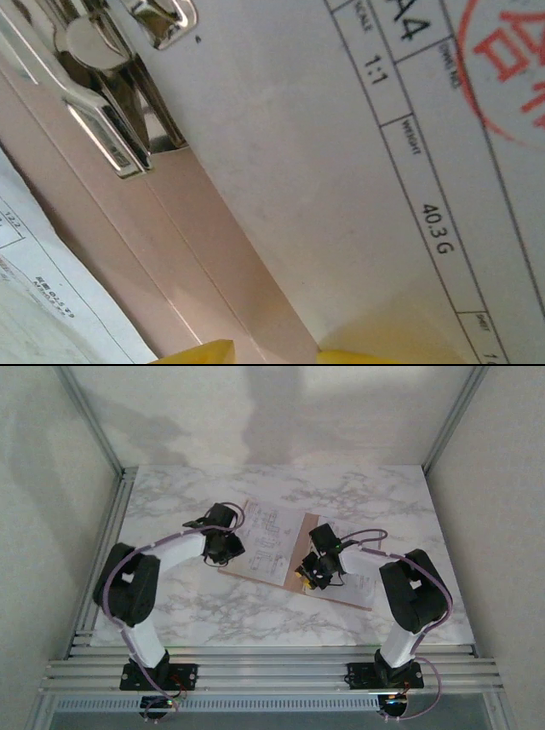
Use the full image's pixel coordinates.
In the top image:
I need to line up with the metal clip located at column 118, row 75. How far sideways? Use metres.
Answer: Left by 0.028 metres.
